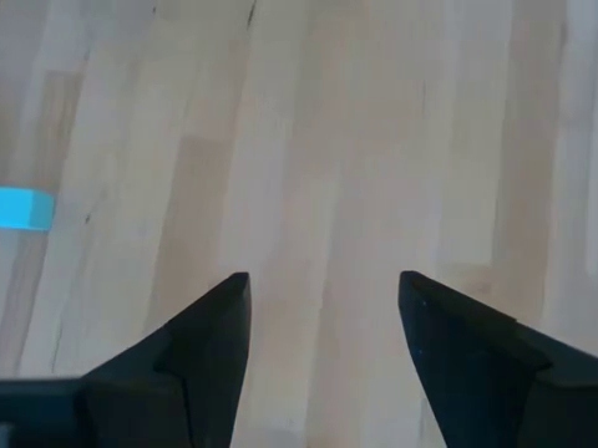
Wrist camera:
Q1. Does the TCP fall short of the teal bar located at (1, 208) after 13 centimetres along its heading? (yes/no)
A1. Yes.

Q2. Is the teal bar located at (1, 208) on the gripper's right or left side?
A2. Left.

